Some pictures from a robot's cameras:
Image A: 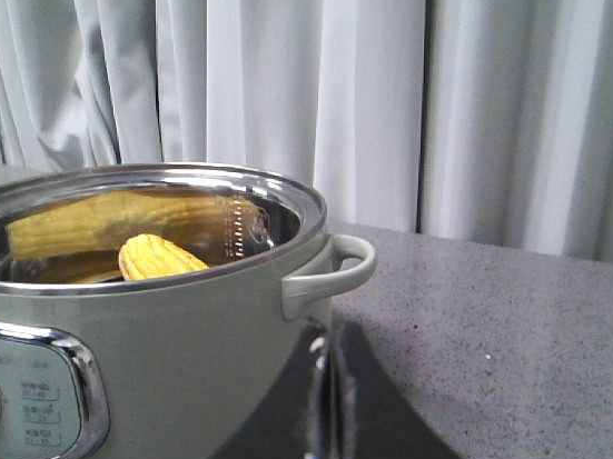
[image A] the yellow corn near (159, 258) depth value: 0.383 m
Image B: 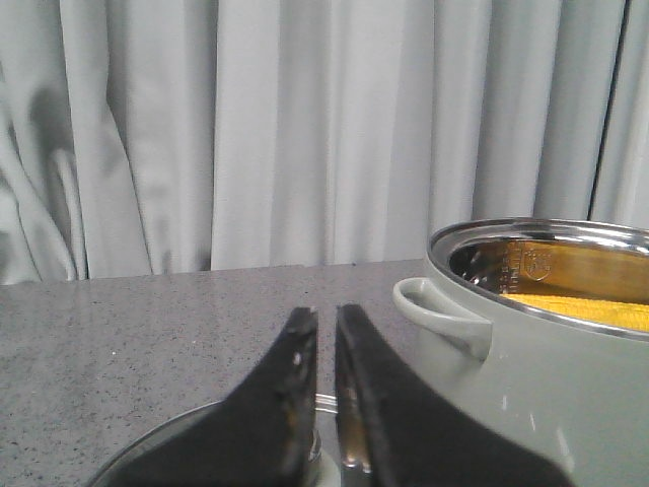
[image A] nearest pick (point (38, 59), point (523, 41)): point (523, 41)
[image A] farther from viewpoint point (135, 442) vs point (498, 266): point (498, 266)
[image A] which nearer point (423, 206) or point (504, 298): point (504, 298)
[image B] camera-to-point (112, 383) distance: 0.435 m
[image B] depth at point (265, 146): 0.676 m
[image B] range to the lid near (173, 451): 0.059 m
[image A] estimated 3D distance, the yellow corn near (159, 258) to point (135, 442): 0.141 m
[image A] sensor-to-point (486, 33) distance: 0.606 m
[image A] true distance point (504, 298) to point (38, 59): 0.827 m
